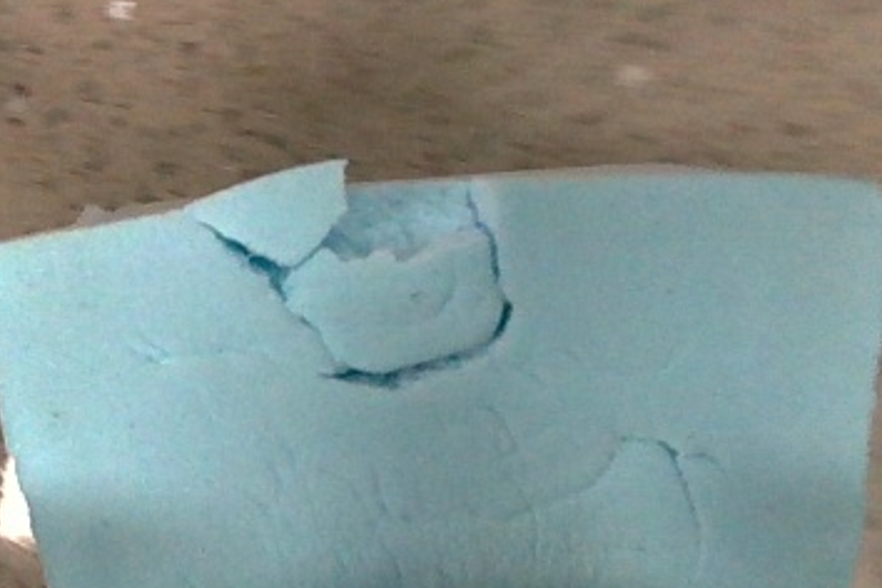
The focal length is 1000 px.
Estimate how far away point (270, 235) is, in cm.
6.6
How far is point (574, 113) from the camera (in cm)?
16.7
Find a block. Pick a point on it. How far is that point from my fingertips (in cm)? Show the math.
Where the fingertips would meet: pixel (428, 536), depth ≈ 10.2 cm
Block: pixel (447, 516), depth ≈ 6.8 cm
Forward = object depth - fingertip depth = 6.8 - 10.2 = -3.4 cm
Right of the fingertips ≈ -0.2 cm
Down from the fingertips ≈ -0.7 cm
Total distance = sqrt(forward^2 + right^2 + down^2) = sqrt((-3.4)^2 + (-0.2)^2 + (-0.7)^2) = 3.5 cm
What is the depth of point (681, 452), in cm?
6.7
